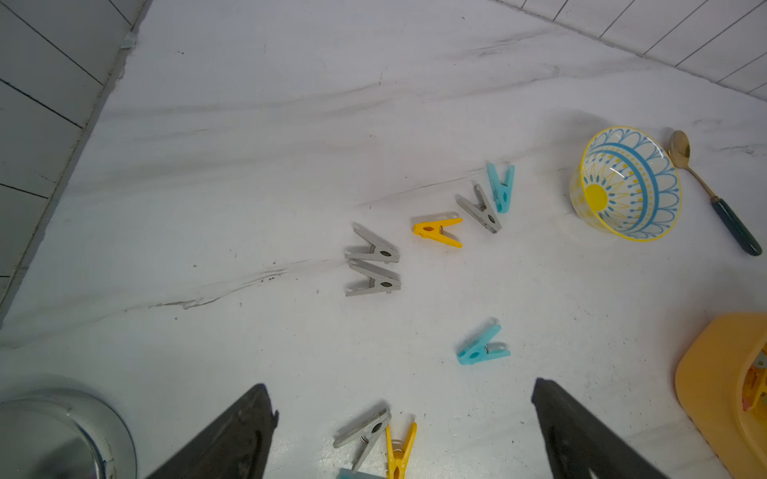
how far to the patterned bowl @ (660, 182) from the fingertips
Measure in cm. Something like 38.4 cm.
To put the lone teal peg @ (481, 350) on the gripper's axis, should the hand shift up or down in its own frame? It's down in the gripper's frame.
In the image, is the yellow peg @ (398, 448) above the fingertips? No.
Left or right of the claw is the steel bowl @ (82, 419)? Left, I think.
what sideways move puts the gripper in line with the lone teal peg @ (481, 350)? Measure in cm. It comes to 9.1 cm to the right.
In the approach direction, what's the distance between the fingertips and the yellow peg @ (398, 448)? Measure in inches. Around 3.3 in forward.
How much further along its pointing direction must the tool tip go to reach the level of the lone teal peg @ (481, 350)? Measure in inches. 5.4 in more.
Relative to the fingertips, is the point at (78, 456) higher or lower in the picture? The point at (78, 456) is lower in the picture.
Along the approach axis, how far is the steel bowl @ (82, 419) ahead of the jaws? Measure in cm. About 6.6 cm.
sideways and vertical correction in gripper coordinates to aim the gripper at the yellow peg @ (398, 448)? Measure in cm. Go 0.4 cm to the right and 19.7 cm down.
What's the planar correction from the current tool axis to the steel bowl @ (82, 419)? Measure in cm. To center the steel bowl @ (82, 419) on the tool axis, the gripper moves 24.4 cm to the left and 12.3 cm down.
